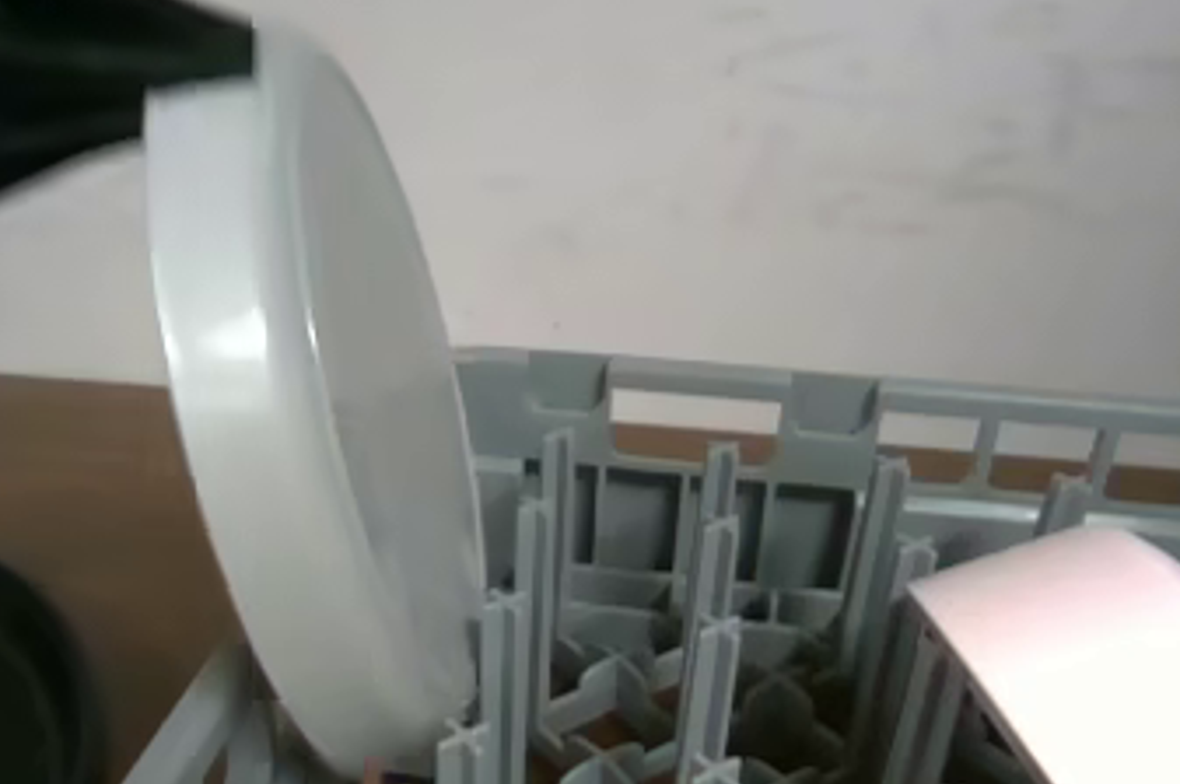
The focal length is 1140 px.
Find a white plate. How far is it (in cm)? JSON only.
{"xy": [309, 358], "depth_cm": 19.9}
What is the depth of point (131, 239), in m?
0.637
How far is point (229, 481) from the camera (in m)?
0.198
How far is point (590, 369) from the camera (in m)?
0.428
